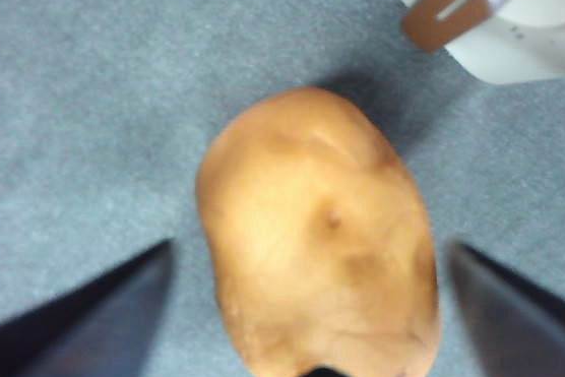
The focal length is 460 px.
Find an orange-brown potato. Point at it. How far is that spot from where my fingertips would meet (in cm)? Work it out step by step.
Where the fingertips would meet: at (316, 249), depth ≈ 13.4 cm
Orange-brown potato: at (319, 235), depth ≈ 10.3 cm
Ahead = object depth - fingertip depth = 10.3 - 13.4 = -3.1 cm
Right of the fingertips ≈ 0.1 cm
Down from the fingertips ≈ -0.9 cm
Straight-line distance = sqrt(ahead^2 + right^2 + down^2) = sqrt((-3.1)^2 + 0.1^2 + (-0.9)^2) = 3.2 cm
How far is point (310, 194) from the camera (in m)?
0.10
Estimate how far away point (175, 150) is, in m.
0.15
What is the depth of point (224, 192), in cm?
10.8
